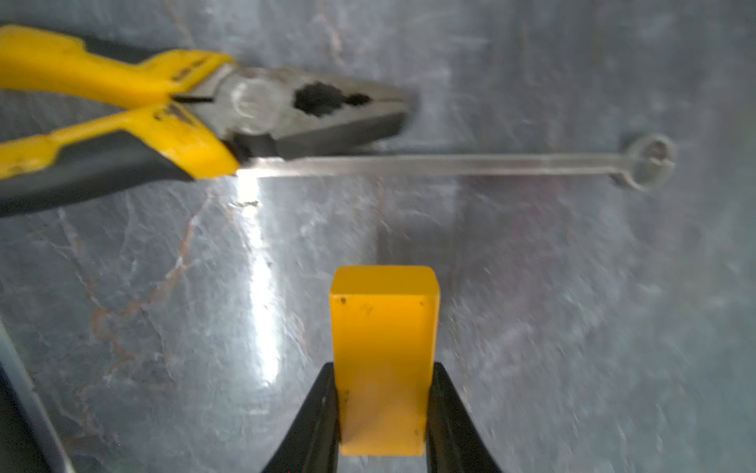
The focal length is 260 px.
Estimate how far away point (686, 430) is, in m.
0.162
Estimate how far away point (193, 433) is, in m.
0.131
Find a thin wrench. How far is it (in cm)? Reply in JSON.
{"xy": [642, 166], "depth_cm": 10.4}
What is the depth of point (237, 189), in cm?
9.8
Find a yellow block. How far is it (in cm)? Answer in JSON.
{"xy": [384, 299], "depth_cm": 7.0}
